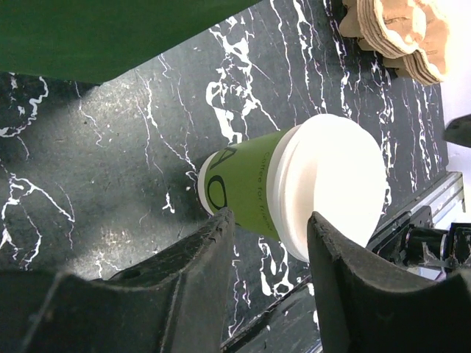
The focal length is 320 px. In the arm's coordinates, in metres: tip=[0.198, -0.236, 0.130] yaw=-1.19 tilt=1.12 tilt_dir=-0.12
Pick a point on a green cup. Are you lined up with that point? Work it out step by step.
Green cup: pixel (252, 187)
Where the gripper would land if lowered vertically: (159, 207)
Error right in the image ≈ 0.021 m
Error up in the image ≈ 0.013 m
Image right, in the arm's axes = (cos(yaw), sin(yaw)) = (cos(-1.19), sin(-1.19)) = (0.372, -0.928)
Image up, in the arm's axes = (-sin(yaw), cos(yaw)) = (0.928, 0.372)
Move = error right × image right + error up × image up = 0.021 × (0.372, -0.928) + 0.013 × (0.928, 0.372) = (0.020, -0.015) m
Goal = tip + move = (0.198, -0.236) + (0.020, -0.015) = (0.218, -0.251) m
Distance to move = √(0.020² + (-0.015)²) = 0.025 m
Lined up (within 0.02 m)? 0.025 ≥ 0.02, so no
